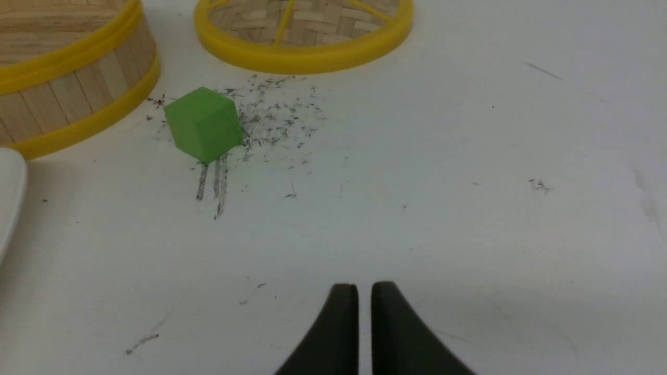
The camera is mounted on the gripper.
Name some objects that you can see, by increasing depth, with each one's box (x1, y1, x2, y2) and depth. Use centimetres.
1. white plate: [0, 148, 28, 262], 28.7 cm
2. green cube: [164, 87, 243, 164], 30.6 cm
3. yellow bamboo basket: [0, 0, 160, 159], 31.8 cm

